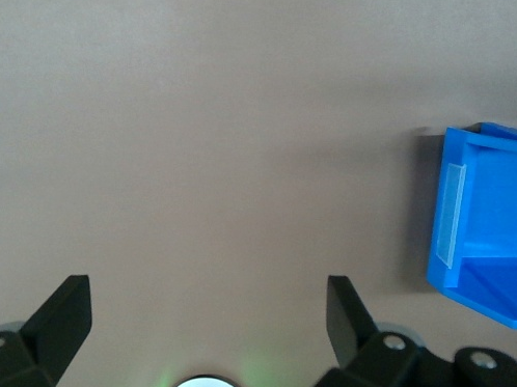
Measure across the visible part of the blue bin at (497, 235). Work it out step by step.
Actual span ≈ 26.5 cm
Edge pixels: (495, 123), (495, 319)
Apparent span = 319 - 123 = 196 px
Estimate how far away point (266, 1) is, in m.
0.55
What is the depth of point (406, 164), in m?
0.60
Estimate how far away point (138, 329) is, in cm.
68.1
